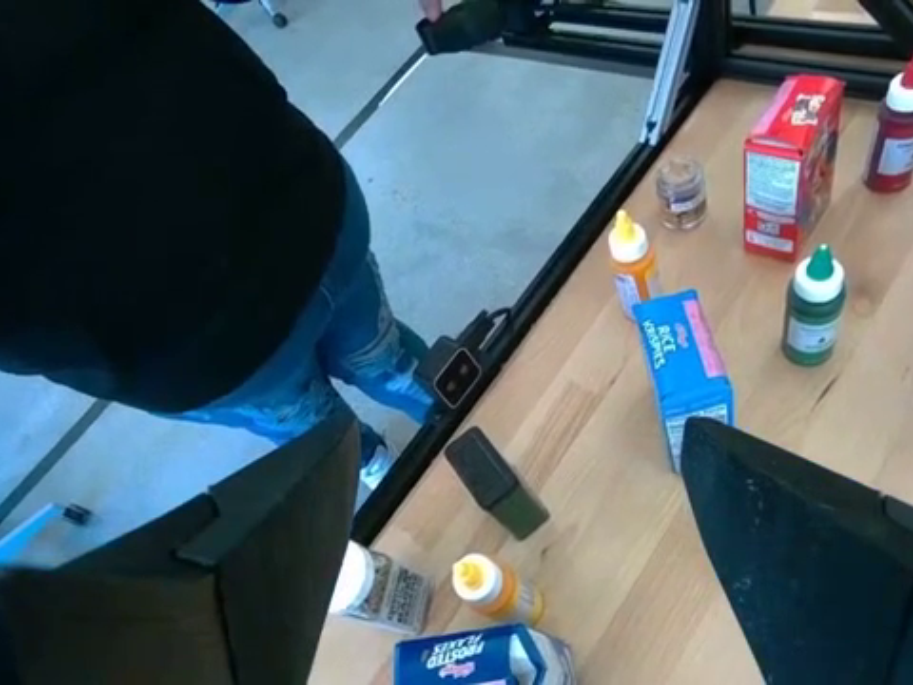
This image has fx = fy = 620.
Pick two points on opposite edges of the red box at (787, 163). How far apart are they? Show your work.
Physical span ≈ 13.5 cm
Endpoints: (776, 256), (799, 77)
Span in the image = √((799 − 776)² + (256 − 77)²) = 180 px
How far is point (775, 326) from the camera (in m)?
0.482
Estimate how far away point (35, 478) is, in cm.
197.2
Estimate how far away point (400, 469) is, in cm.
53.3
